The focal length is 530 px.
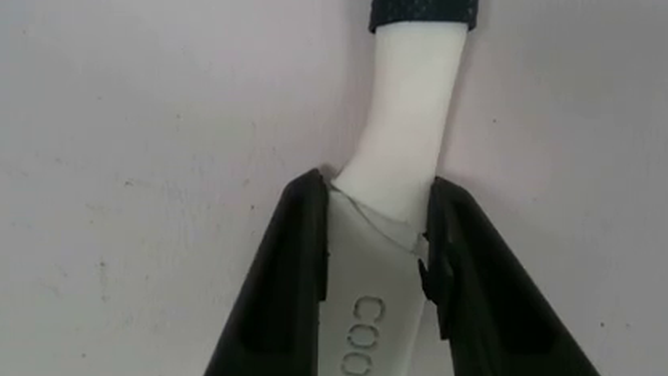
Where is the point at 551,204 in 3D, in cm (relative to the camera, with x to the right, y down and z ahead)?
(5.1, 0.4, 12.3)

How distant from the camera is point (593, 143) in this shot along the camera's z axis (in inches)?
4.73

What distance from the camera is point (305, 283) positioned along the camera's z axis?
8.8 centimetres

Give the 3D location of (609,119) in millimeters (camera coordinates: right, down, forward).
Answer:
(63, -16, 119)

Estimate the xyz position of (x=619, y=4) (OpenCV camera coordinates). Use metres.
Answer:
(0.063, -0.040, 0.115)

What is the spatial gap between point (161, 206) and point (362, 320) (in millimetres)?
54

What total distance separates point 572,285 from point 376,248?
1.99 inches

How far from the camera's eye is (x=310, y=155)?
0.120m

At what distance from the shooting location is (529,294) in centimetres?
8.5

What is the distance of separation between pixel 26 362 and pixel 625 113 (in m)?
0.155

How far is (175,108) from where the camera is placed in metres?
0.118

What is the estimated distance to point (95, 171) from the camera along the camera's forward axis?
4.74 inches

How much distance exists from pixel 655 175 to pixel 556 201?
24 mm

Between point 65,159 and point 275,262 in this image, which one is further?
point 65,159

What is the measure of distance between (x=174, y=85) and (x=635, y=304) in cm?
12.2

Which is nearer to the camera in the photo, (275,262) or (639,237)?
(275,262)

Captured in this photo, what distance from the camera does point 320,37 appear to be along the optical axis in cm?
11.6

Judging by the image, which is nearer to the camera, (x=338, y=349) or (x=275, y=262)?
(x=275, y=262)

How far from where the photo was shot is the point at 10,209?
122 millimetres

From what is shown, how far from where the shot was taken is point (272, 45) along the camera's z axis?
0.116 metres
